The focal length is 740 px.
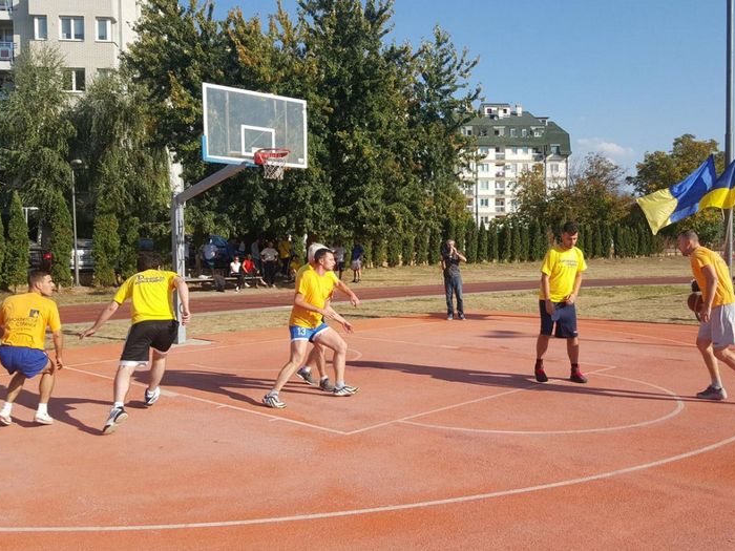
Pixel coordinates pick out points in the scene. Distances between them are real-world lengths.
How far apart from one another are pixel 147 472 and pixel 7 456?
61.2 inches

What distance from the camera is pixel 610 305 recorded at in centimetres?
2215

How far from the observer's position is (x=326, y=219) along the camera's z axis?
1122 inches

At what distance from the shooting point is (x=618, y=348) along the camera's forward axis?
1317cm

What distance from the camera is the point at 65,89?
36.5m

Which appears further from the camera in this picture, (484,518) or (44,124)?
(44,124)

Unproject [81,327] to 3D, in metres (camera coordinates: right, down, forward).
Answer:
(-6.65, 1.22, 17.06)

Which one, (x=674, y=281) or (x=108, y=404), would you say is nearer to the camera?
(x=108, y=404)

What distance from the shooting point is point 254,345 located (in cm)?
1395

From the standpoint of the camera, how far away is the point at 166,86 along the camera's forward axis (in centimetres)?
2972

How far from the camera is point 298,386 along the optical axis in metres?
9.95

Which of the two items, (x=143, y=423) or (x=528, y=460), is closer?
(x=528, y=460)

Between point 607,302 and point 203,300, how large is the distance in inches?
513

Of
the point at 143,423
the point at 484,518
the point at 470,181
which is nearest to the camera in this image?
the point at 484,518

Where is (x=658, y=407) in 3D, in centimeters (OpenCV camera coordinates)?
(338, 153, 856)

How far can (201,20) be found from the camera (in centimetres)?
2861

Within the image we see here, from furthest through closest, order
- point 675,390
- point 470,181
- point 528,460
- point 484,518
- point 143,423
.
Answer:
point 470,181 > point 675,390 > point 143,423 > point 528,460 > point 484,518

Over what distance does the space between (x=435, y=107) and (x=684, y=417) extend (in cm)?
3189

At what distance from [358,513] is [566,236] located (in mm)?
5620

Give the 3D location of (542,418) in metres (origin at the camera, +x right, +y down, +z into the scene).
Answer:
(1.93, 1.57, 8.12)

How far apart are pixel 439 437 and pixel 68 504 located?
137 inches

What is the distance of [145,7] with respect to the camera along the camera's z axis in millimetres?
29733

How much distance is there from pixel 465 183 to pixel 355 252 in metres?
13.9
